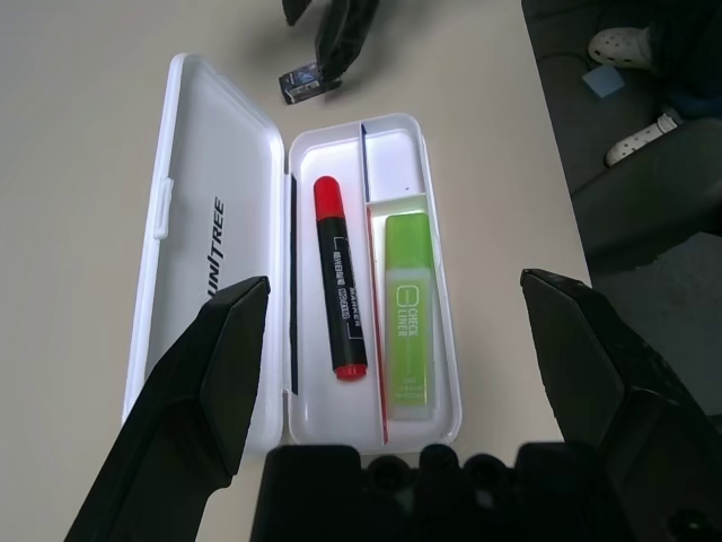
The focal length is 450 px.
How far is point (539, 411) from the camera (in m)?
0.21
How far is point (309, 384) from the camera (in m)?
0.24
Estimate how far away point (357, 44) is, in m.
0.28
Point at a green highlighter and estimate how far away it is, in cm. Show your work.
Location: (410, 254)
Endpoints: (408, 215), (409, 419)
Size in pixels = √((409 − 408)² + (419 − 215)²) = 204 px
Physical size ≈ 11.0 cm
Distance = focal length × physical size / size in pixels = 450 × 11.0 / 204 = 24.3 cm
